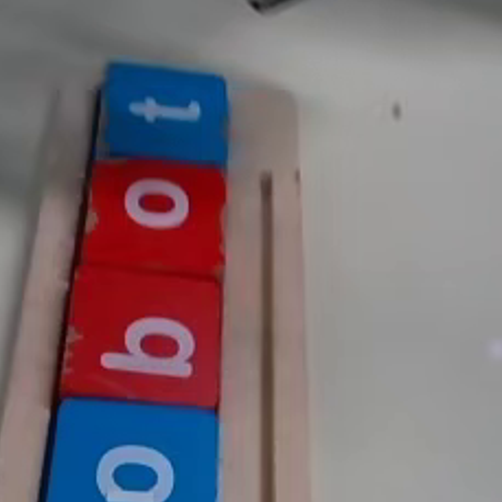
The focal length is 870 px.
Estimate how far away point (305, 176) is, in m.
0.207
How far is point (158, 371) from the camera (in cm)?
17.0
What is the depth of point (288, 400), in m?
0.175
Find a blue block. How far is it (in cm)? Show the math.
Pixel: (130, 489)
Edges: (49, 473), (215, 487)
Span in pixels = sqrt((215 - 49)^2 + (487 - 473)^2) = 167 px
True span ≈ 3.0 cm
Depth = focal length * true span / span in pixels = 870 * 3.0 / 167 = 15.6 cm
